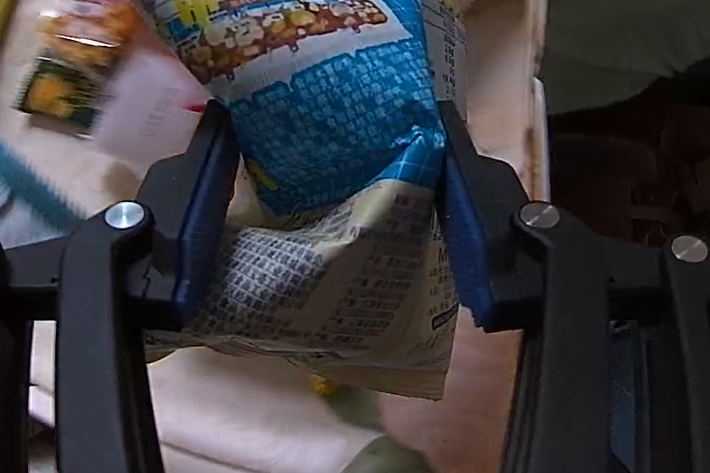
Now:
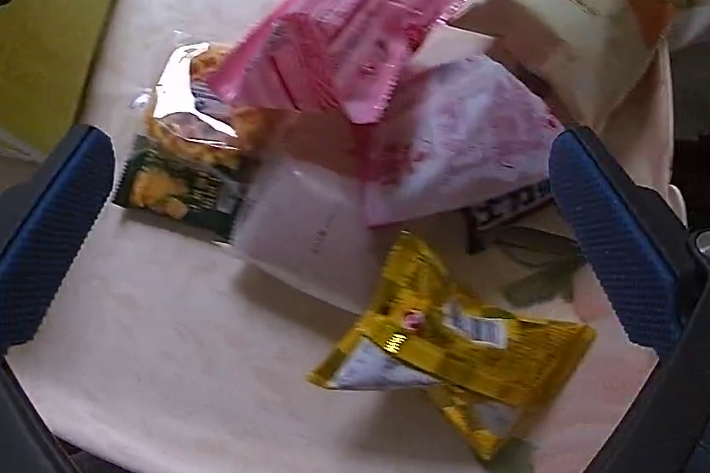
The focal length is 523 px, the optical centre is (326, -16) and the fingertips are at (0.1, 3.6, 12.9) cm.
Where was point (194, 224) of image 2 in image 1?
[73, 123]
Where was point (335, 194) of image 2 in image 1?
[176, 81]
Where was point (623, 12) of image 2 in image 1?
out of view
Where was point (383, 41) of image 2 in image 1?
out of view
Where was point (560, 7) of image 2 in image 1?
out of view
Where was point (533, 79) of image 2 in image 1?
out of view
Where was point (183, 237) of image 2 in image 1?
[68, 138]
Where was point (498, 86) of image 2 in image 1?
out of view
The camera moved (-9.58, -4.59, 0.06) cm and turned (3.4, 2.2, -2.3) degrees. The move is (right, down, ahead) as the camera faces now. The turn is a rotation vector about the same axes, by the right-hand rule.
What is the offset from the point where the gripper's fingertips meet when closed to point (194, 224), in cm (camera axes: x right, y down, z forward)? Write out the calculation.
Same point in image 1: (73, 123)
Lens distortion: too large to triangulate
Depth by eye ≈ 28.6 cm
Right of the camera ≈ -8.0 cm
Down from the camera ≈ 14.6 cm
Offset = (right, down, depth) - fingertips = (-8.0, 14.6, 28.6) - (0.1, 3.6, 12.9) = (-8.1, 11.0, 15.7) cm
If I closed now, would that point be between the fingertips? no
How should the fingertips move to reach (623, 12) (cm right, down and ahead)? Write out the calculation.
Same point in image 1: out of view, so can't triangulate
Depth by eye ≈ 24.8 cm
Right of the camera ≈ 16.0 cm
Down from the camera ≈ 1.5 cm
Offset = (right, down, depth) - fingertips = (16.0, 1.5, 24.8) - (0.1, 3.6, 12.9) = (15.9, -2.1, 11.9) cm
If I closed now, would that point be between the fingertips? no
